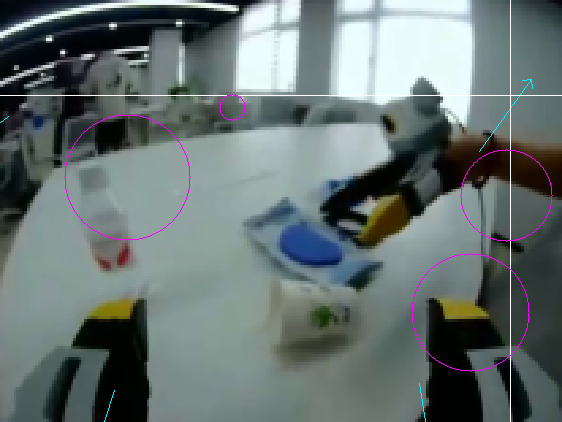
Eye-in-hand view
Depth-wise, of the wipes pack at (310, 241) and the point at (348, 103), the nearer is the wipes pack at (310, 241).
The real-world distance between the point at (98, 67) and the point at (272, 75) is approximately 8.5 ft.
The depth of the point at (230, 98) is 8.9 ft.
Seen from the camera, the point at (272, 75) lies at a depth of 11.1 ft.
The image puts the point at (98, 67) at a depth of 5.2 ft.
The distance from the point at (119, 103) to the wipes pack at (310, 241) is 8.5 ft.
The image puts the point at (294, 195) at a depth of 1.8 ft.
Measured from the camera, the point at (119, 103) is 6.3 ft away.
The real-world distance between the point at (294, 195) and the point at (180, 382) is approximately 1.5 ft.
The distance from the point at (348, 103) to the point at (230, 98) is 4.7 ft.
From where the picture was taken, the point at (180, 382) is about 0.6 ft away.
